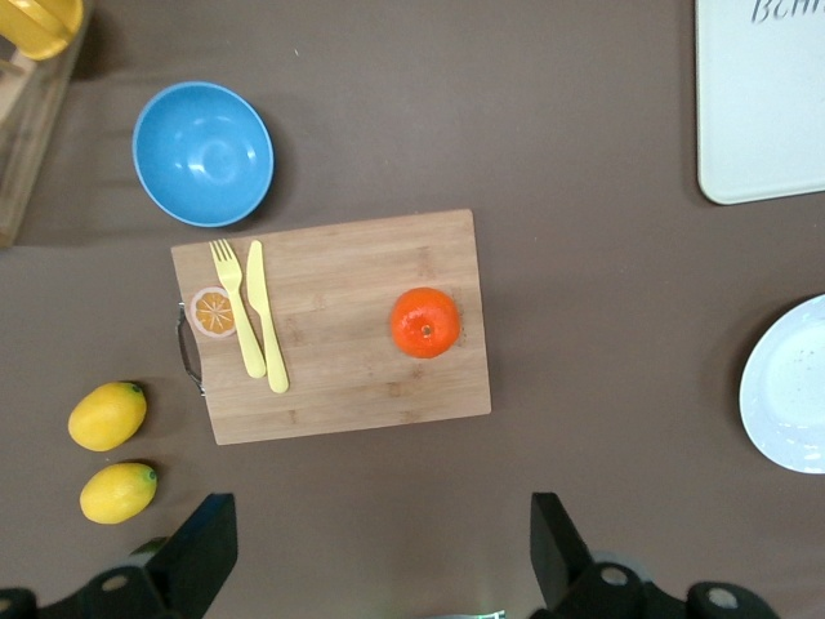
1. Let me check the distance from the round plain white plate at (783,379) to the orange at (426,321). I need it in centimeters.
44.1 cm
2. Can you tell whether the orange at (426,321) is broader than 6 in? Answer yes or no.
no
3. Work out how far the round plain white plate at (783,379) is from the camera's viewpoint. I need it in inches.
23.2 in
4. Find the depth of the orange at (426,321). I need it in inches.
19.7 in
